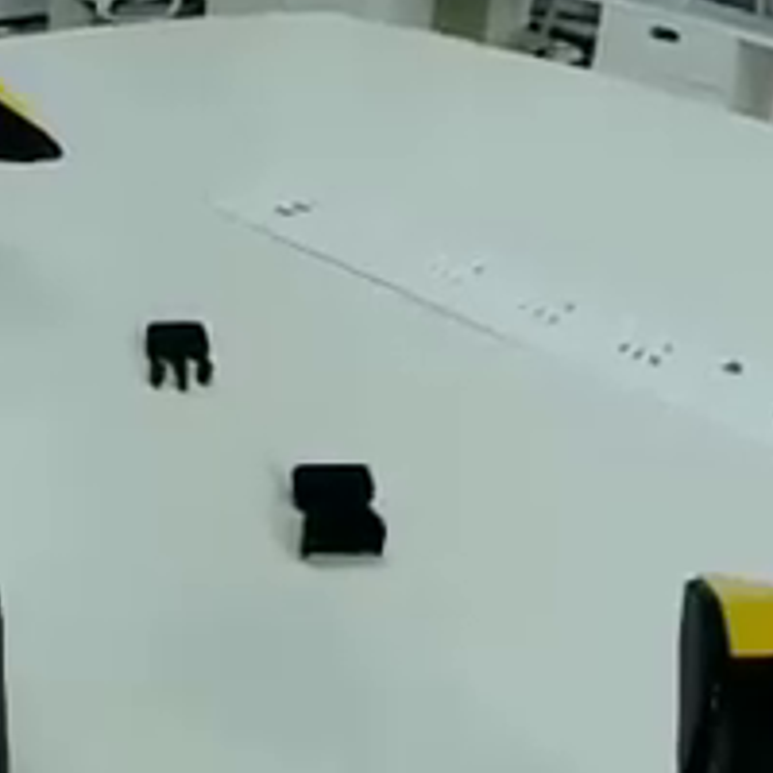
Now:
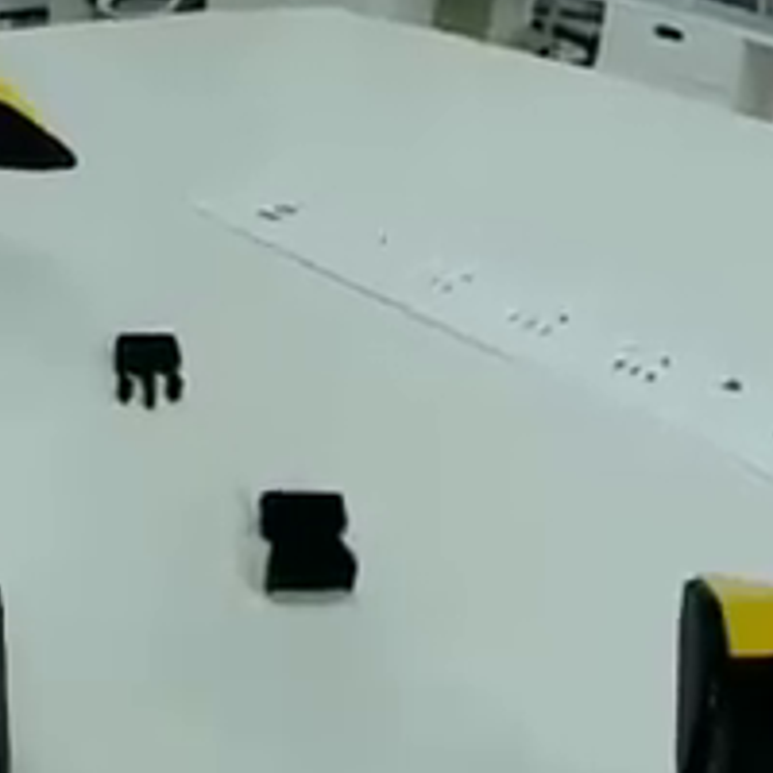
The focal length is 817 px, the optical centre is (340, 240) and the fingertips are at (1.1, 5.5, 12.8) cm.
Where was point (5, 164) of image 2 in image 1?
out of view
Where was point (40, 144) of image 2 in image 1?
[27, 137]
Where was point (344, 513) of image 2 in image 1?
[371, 483]
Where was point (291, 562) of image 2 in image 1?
[324, 528]
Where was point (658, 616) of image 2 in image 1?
[663, 616]
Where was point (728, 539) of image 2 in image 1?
[729, 520]
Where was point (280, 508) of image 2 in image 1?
[310, 479]
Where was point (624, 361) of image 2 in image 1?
[628, 344]
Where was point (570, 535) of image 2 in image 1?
[581, 508]
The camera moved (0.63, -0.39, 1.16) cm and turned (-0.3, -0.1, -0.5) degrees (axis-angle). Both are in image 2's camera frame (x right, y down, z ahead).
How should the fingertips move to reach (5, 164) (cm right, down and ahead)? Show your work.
In image 1: out of view, so can't triangulate
Estimated depth ≈ 27.0 cm
Right of the camera ≈ -11.8 cm
Down from the camera ≈ -2.7 cm
Offset = (right, down, depth) - fingertips = (-11.8, -2.7, 27.0) - (1.1, 5.5, 12.8) = (-12.9, -8.2, 14.2) cm
Between the fingers? no
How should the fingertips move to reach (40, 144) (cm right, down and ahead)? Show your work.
In image 1: (27, 137)
Lens distortion: too large to triangulate
Estimated depth ≈ 27.3 cm
Right of the camera ≈ -10.6 cm
Down from the camera ≈ -3.4 cm
Offset = (right, down, depth) - fingertips = (-10.6, -3.4, 27.3) - (1.1, 5.5, 12.8) = (-11.7, -8.9, 14.5) cm
Between the fingers? no
